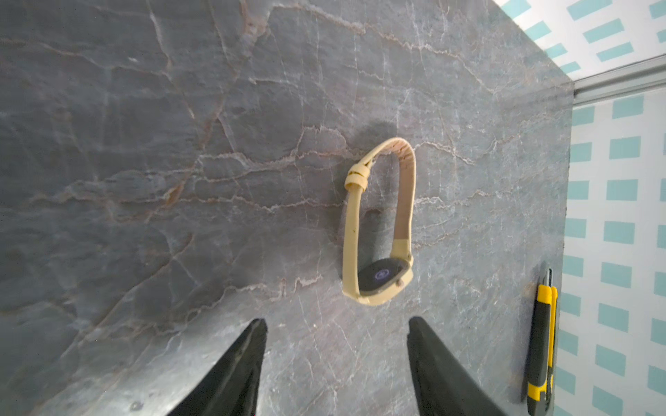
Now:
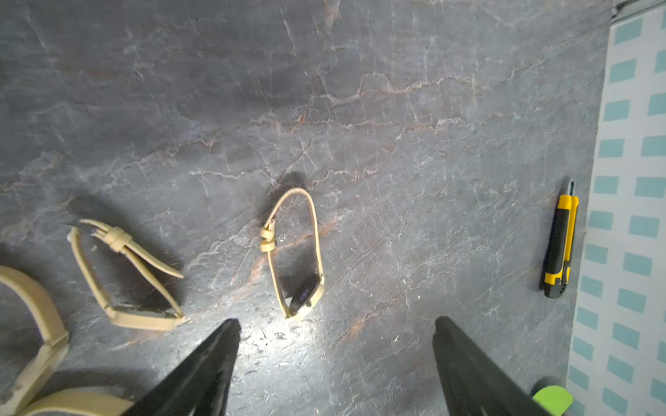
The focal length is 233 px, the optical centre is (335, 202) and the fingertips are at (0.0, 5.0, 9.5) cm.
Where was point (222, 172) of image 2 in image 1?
out of view
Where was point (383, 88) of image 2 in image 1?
[336, 151]
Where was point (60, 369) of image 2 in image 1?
out of view
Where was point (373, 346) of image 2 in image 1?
out of view
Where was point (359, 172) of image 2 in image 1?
[287, 285]
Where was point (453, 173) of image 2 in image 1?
[429, 271]
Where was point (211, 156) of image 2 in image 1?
out of view
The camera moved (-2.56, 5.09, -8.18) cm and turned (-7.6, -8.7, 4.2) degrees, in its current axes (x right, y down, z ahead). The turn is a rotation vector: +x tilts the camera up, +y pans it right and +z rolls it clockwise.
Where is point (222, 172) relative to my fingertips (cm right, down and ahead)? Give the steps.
Match in image 1: out of view, so can't triangulate
Depth ≈ 17.0 cm
Right of the camera ≈ -8.3 cm
Down from the camera ≈ -2.0 cm
Offset = (right, down, depth) − fingertips = (-8.3, -2.0, 17.0) − (0.0, 5.0, 9.5) = (-8.3, -7.0, 7.5) cm
Between the fingers? no
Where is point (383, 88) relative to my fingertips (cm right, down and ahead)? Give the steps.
Match in image 1: (336, 151)
Lens distortion: small, but non-square pixels can throw off triangulation
Depth ≈ 21.3 cm
Right of the camera ≈ 4.4 cm
Down from the camera ≈ -9.7 cm
Offset = (right, down, depth) − fingertips = (4.4, -9.7, 21.3) − (0.0, 5.0, 9.5) = (4.4, -14.7, 11.8) cm
Between the fingers? no
